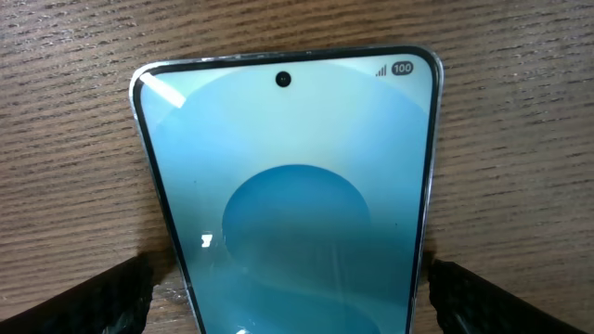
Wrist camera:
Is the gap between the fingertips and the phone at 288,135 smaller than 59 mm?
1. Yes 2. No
1
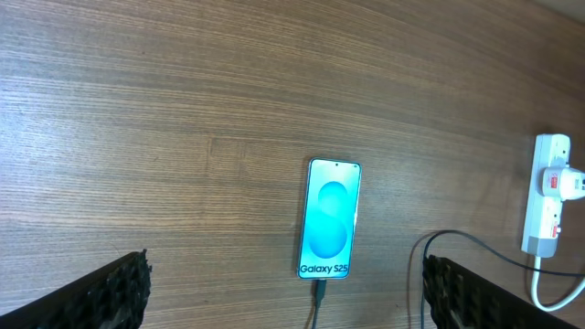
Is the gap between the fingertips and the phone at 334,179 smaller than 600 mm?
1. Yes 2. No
1
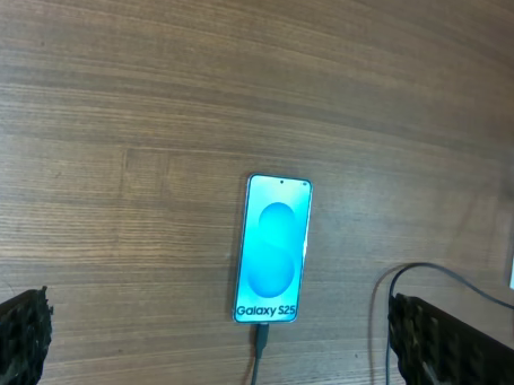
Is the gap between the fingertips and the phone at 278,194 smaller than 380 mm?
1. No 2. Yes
2
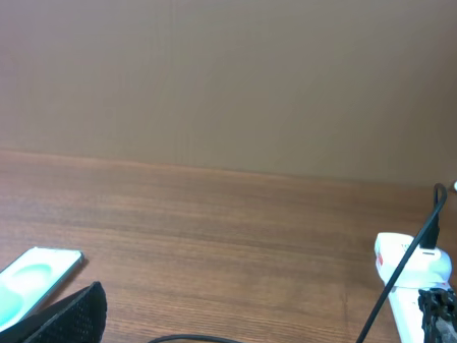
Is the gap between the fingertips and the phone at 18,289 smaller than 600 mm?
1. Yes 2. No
1
